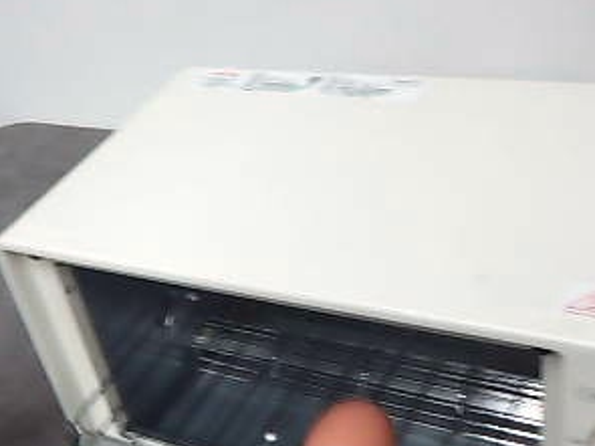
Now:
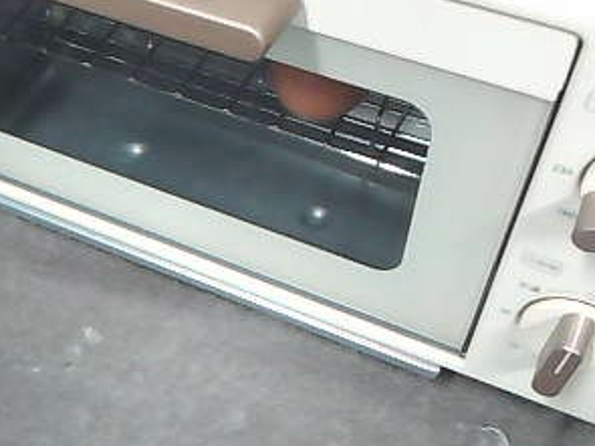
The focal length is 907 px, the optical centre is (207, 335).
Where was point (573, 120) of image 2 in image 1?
[571, 406]
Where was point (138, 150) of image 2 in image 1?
[269, 438]
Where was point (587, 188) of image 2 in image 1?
out of view
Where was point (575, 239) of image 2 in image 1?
out of view
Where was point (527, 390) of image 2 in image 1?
out of view
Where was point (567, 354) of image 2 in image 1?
out of view
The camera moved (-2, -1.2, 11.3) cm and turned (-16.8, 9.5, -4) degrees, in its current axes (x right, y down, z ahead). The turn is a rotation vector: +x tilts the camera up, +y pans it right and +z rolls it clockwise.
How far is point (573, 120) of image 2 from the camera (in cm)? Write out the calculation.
Match in image 1: (571, 406)
Lens distortion: small
With the camera's turn undone = (571, 406) rotated by (16.8, -9.5, 4) degrees = (413, 159)
Parallax in x = 413 - 573 = -160 px
Pixels from centre = 413 - 207 = 206 px
Depth = (focal length * move right - pixels from centre * move ahead) / parallax = (907 * (-2) - 206 * 11.3) / (-160) = (-1814 - 2327.8) / (-160) = -4141.8 / (-160) = 25.9 cm
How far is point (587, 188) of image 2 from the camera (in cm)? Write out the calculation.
Match in image 1: out of view, so can't triangulate
Depth ≈ 27.4 cm
